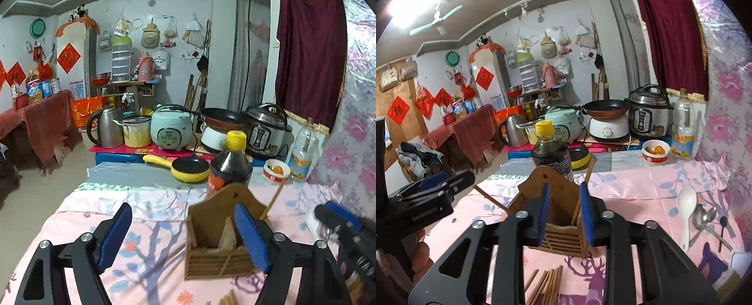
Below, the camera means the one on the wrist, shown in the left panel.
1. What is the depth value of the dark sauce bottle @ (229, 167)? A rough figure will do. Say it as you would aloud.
twenty-five centimetres
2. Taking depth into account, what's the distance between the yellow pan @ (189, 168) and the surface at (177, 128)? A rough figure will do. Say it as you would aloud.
twenty-three centimetres
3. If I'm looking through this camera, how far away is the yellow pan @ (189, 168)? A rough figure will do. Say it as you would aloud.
sixty-one centimetres
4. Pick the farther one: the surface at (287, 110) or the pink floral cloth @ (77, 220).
the surface at (287, 110)
